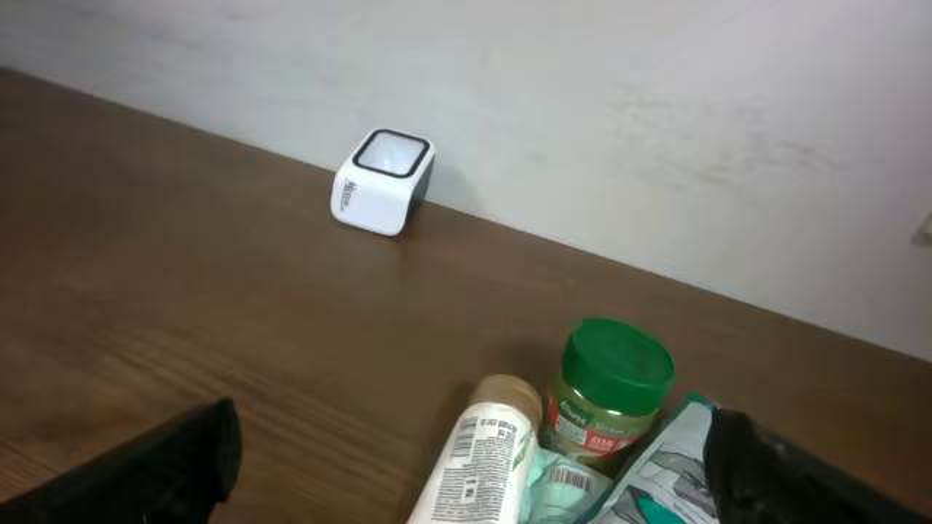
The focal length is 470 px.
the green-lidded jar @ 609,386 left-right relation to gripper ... right
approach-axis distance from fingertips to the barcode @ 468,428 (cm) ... 13
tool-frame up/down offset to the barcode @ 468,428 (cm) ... down: 13
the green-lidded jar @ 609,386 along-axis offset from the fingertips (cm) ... 14
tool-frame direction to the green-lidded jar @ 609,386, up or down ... down
